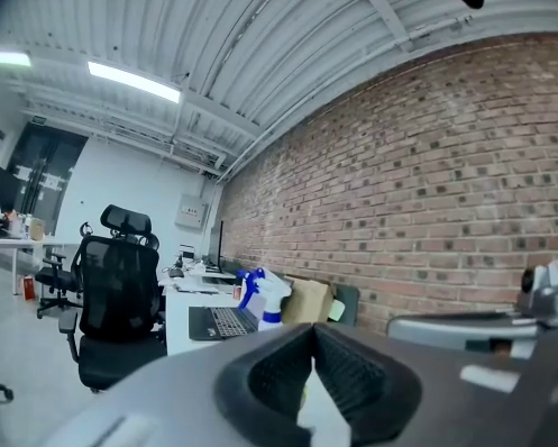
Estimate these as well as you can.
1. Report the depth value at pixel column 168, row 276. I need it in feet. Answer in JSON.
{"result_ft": 4.4}
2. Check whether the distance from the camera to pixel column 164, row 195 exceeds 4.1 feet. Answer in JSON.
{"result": true}
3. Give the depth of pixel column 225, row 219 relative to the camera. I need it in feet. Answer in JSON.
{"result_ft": 8.3}
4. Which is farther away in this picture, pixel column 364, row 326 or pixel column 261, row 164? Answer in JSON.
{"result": "pixel column 261, row 164"}
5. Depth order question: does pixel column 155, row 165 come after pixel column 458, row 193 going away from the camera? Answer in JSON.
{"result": true}
